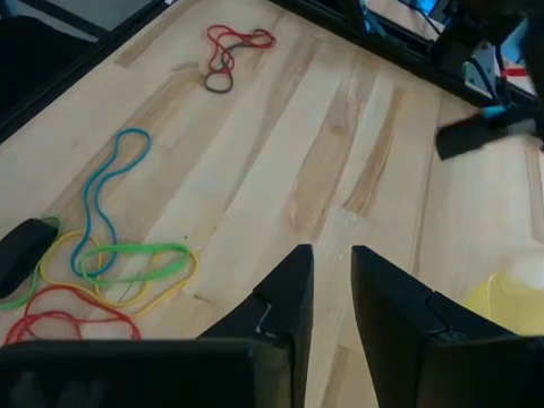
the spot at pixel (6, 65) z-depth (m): 0.36
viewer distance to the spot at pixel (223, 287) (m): 0.30
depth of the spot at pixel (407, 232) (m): 0.37
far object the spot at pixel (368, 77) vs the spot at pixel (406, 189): spot at pixel (368, 77)
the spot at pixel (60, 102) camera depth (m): 0.35
